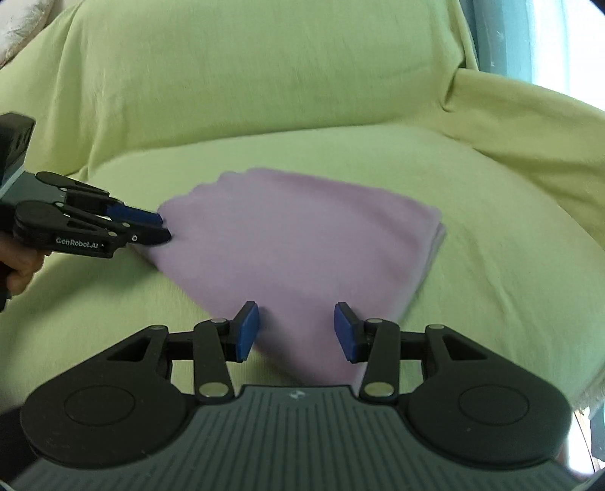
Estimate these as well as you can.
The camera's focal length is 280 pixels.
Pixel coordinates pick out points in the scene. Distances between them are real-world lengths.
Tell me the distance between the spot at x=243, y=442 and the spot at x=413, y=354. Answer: 0.068 metres
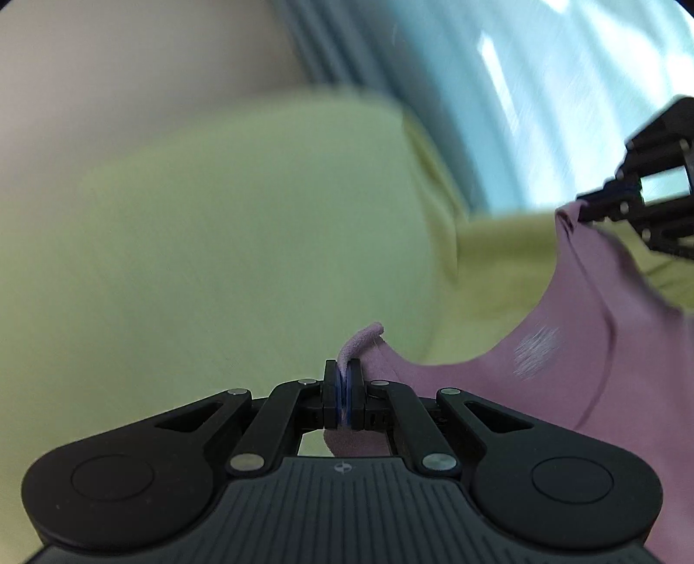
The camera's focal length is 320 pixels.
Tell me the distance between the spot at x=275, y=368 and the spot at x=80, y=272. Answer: 0.196 metres
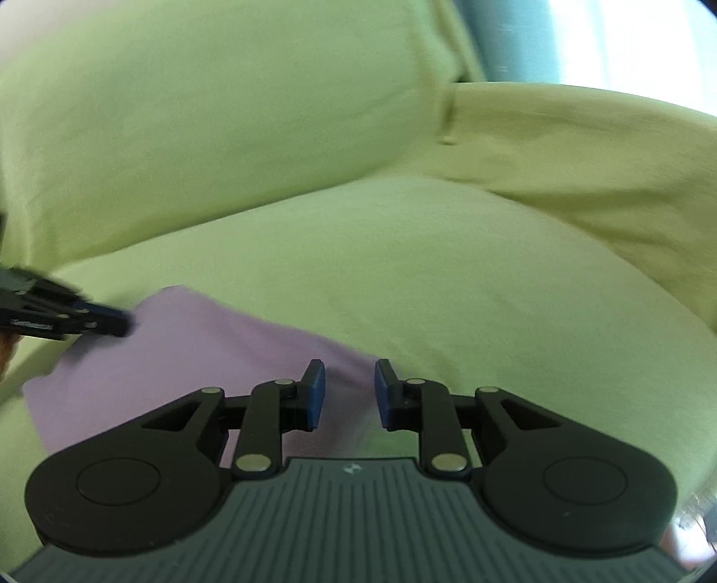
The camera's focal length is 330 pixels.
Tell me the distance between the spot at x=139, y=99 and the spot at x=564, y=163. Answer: 0.613 metres
